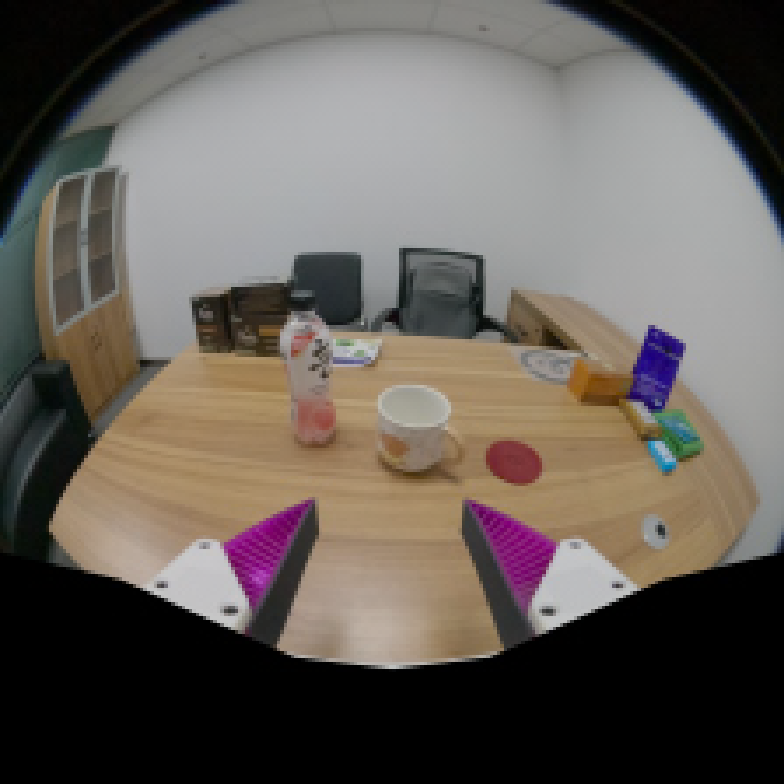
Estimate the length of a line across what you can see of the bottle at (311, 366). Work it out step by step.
True size ~ 5.1 cm
Opposite edges: (289, 368), (331, 366)
Apparent size = sqrt((331 - 289)**2 + (368 - 366)**2) = 42 px
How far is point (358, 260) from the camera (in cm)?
146.9
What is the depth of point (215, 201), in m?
1.40
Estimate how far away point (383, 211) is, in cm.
153.0
